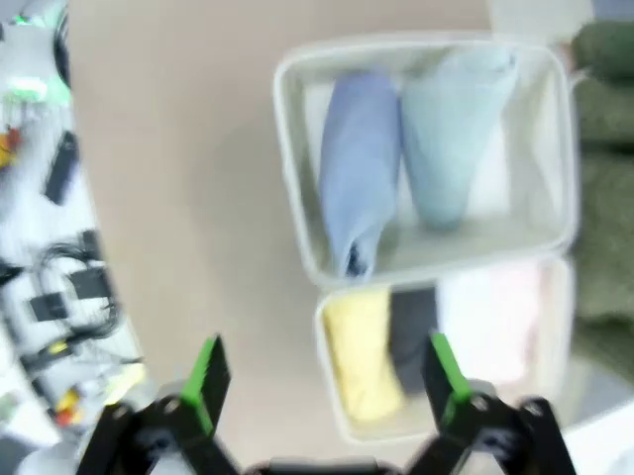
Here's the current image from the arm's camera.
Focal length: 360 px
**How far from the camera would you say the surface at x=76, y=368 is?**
Roughly 0.708 m

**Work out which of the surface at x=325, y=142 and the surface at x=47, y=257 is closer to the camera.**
The surface at x=325, y=142

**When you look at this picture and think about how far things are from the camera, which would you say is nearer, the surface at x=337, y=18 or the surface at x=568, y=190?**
The surface at x=568, y=190

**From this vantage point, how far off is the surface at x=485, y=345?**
Roughly 0.417 m

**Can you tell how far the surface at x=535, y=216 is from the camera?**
Roughly 0.365 m

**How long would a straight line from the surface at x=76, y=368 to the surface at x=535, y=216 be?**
Roughly 0.974 m

